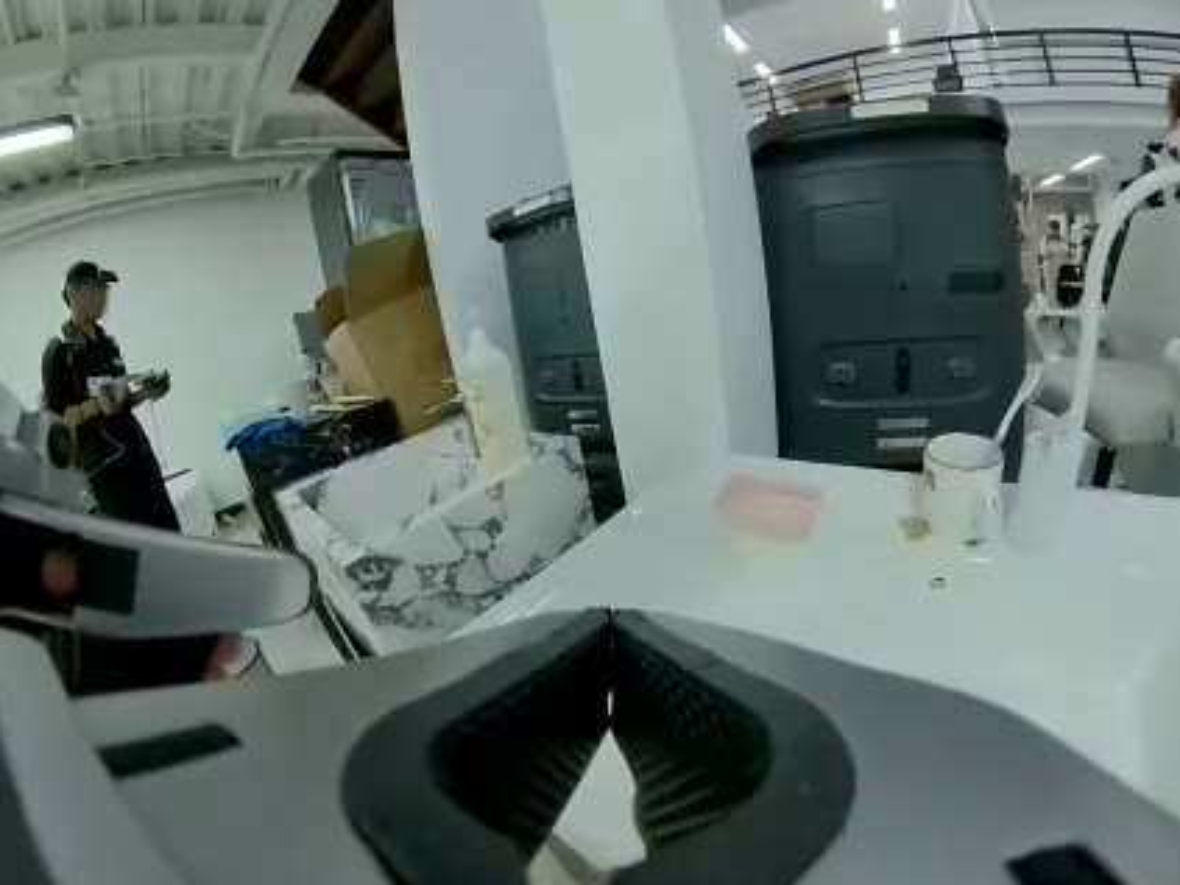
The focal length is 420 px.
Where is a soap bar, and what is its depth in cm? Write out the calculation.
Pixel: (751, 506)
Endpoints: (715, 501), (817, 516)
Size in pixels = √((817 − 715)² + (516 − 501)²) = 103 px
Actual size ≈ 12.5 cm
Depth = focal length × actual size / size in pixels = 420 × 12.5 / 103 = 51.0 cm
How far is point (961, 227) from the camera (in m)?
0.585
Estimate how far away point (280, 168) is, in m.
2.507
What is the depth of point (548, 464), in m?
0.726
